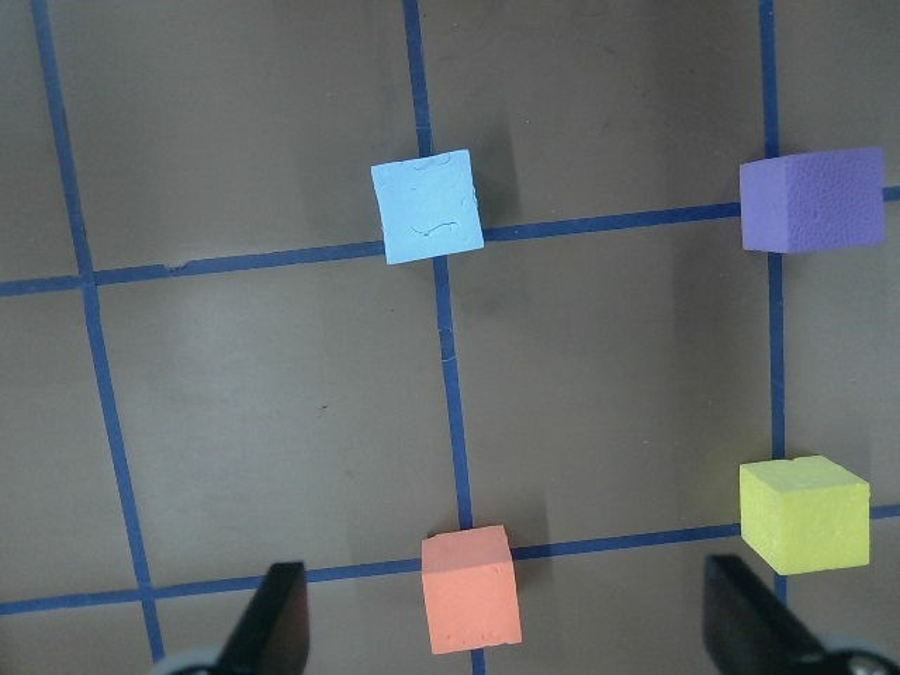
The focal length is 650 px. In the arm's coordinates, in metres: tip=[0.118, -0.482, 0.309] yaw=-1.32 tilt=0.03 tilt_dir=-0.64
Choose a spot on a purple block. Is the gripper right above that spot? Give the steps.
Purple block: at (812, 203)
Spot straight below the gripper: (461, 377)
Gap right in the image ≈ 0.212 m
Gap up in the image ≈ 0.113 m
Image right, in the arm's axes = (cos(yaw), sin(yaw)) = (cos(-1.32), sin(-1.32)) = (0.248, -0.969)
Image up, in the arm's axes = (-sin(yaw), cos(yaw)) = (0.969, 0.248)
Move = gap right × image right + gap up × image up = 0.212 × (0.248, -0.969) + 0.113 × (0.969, 0.248) = (0.162, -0.177) m
Target = tip + move = (0.118, -0.482) + (0.162, -0.177) = (0.280, -0.659) m
Distance to move = √(0.162² + (-0.177)²) = 0.240 m
Lined up (within 0.02 m)? 0.240 ≥ 0.02, so no
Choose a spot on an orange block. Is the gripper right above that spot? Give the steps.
Orange block: at (468, 588)
Spot straight below the gripper: (461, 377)
Gap right in the image ≈ 0.000 m
Gap up in the image ≈ -0.133 m
Image right, in the arm's axes = (cos(yaw), sin(yaw)) = (cos(-1.32), sin(-1.32)) = (0.248, -0.969)
Image up, in the arm's axes = (-sin(yaw), cos(yaw)) = (0.969, 0.248)
Move = gap right × image right + gap up × image up = 0.000 × (0.248, -0.969) + (-0.133) × (0.969, 0.248) = (-0.129, -0.033) m
Target = tip + move = (0.118, -0.482) + (-0.129, -0.033) = (-0.011, -0.515) m
Distance to move = √((-0.129)² + (-0.033)²) = 0.133 m
Lined up (within 0.02 m)? 0.133 ≥ 0.02, so no
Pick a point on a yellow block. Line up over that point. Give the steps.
Yellow block: at (803, 515)
Spot straight below the gripper: (461, 377)
Gap right in the image ≈ 0.223 m
Gap up in the image ≈ -0.089 m
Image right, in the arm's axes = (cos(yaw), sin(yaw)) = (cos(-1.32), sin(-1.32)) = (0.248, -0.969)
Image up, in the arm's axes = (-sin(yaw), cos(yaw)) = (0.969, 0.248)
Move = gap right × image right + gap up × image up = 0.223 × (0.248, -0.969) + (-0.089) × (0.969, 0.248) = (-0.031, -0.238) m
Target = tip + move = (0.118, -0.482) + (-0.031, -0.238) = (0.087, -0.720) m
Distance to move = √((-0.031)² + (-0.238)²) = 0.240 m
Lined up before moving (within 0.02 m)? 0.240 ≥ 0.02, so no
